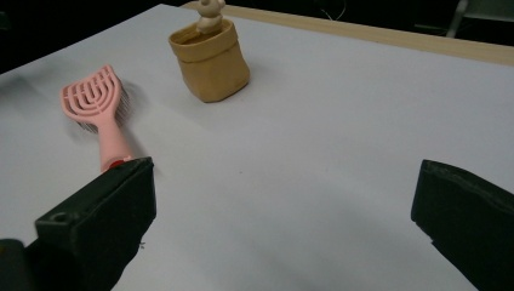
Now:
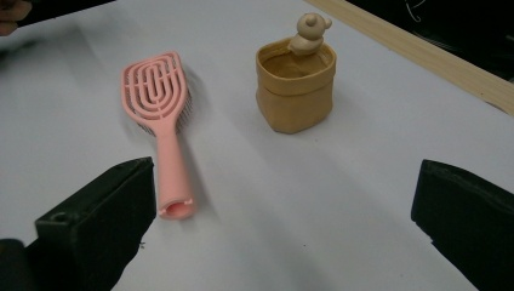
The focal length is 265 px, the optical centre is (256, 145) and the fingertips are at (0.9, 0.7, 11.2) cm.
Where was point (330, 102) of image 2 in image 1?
[244, 65]
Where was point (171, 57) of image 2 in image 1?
[104, 69]
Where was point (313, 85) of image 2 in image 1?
[218, 47]
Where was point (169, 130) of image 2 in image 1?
[108, 118]
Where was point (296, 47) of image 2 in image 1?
[202, 27]
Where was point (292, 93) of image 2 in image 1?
[204, 58]
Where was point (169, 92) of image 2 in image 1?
[104, 92]
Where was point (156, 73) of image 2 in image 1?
[93, 83]
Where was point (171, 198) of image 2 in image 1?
[109, 157]
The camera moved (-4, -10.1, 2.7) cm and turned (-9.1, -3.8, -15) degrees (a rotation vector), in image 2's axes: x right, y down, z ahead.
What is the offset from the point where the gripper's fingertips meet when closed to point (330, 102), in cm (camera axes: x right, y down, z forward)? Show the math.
Match in image 1: (244, 65)
Lens distortion: small
Corrected for the turn = (244, 65) rotated by (9.1, 3.8, 15) degrees = (289, 19)
Parallax in y = 19 − 102 = -83 px
Pixels from centre = 19 − 145 = -126 px
Depth = (focal length × move down − pixels from centre × move ahead) / parallax = (265 × (-10.1) − (-126) × 2.7) / (-83) = (-2676.5 − (-340.2)) / (-83) = -2336.3 / (-83) = 28.1 cm
Right of the camera = (x − centre x) × depth / focal length = (330 − 256) × 28.1 / 265 = 7.8 cm
Down from the camera = (y − centre y) × depth / focal length = (102 − 145) × 28.1 / 265 = -4.6 cm
Offset = (right, down, depth) − fingertips = (7.8, -4.6, 28.1) − (0.9, 0.7, 11.2) = (6.9, -5.3, 16.9) cm
Would the fingertips close on that exact spot? no
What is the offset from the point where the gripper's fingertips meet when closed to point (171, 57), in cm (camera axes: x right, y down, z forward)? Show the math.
Match in image 1: (104, 69)
Lens distortion: small
Corrected for the turn = (104, 69) rotated by (9.1, 3.8, 15) degrees = (147, -12)
Parallax in y = -12 − 57 = -69 px
Pixels from centre = -12 − 145 = -157 px
Depth = (focal length × move down − pixels from centre × move ahead) / parallax = (265 × (-10.1) − (-157) × 2.7) / (-69) = (-2676.5 − (-423.9)) / (-69) = -2252.6 / (-69) = 32.6 cm
Right of the camera = (x − centre x) × depth / focal length = (171 − 256) × 32.6 / 265 = -10.5 cm
Down from the camera = (y − centre y) × depth / focal length = (57 − 145) × 32.6 / 265 = -10.8 cm
Offset = (right, down, depth) − fingertips = (-10.5, -10.8, 32.6) − (0.9, 0.7, 11.2) = (-11.4, -11.5, 21.4) cm
Would the fingertips close on that exact spot? no
